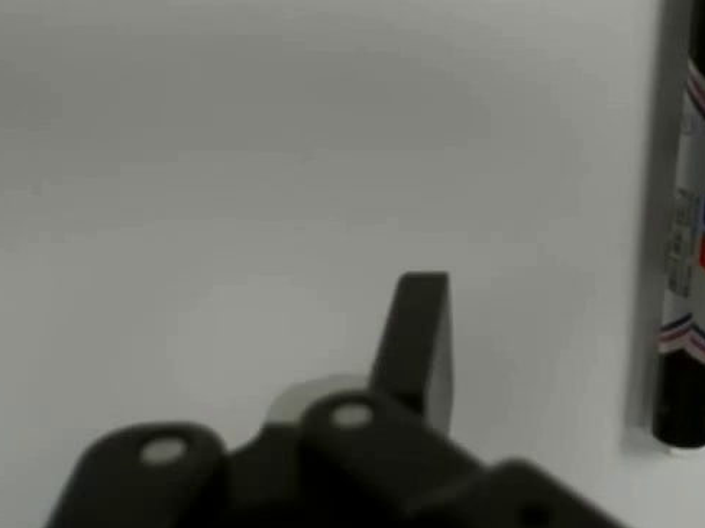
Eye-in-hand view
the spot at pixel 277,395 observed depth: 270 millimetres
the spot at pixel 492,119 observed depth: 238 millimetres
true distance the spot at pixel 277,395 to the spot at pixel 678,135: 116 millimetres
depth separation the spot at pixel 430,494 to the spot at pixel 122,220: 158 millimetres
sensor-to-spot at pixel 115,197 distance: 254 millimetres
the spot at pixel 430,311 compared to the spot at pixel 678,135, nearer: The spot at pixel 430,311
distance between the spot at pixel 122,220 and the spot at pixel 430,311: 130 millimetres
